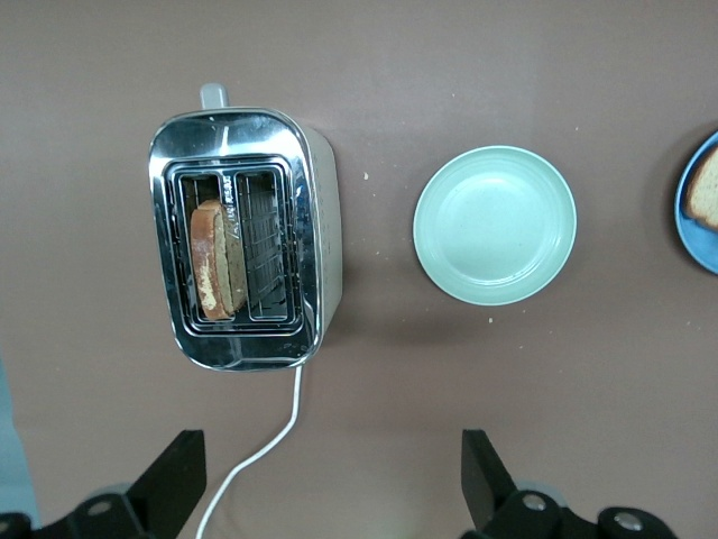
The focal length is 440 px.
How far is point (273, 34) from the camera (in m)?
0.530
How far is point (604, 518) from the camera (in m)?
0.098
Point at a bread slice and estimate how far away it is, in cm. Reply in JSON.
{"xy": [218, 257], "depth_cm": 37.0}
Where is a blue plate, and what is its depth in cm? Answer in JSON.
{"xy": [699, 238], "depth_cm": 53.5}
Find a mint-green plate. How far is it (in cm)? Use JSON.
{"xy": [495, 218], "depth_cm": 55.3}
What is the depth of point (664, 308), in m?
0.569
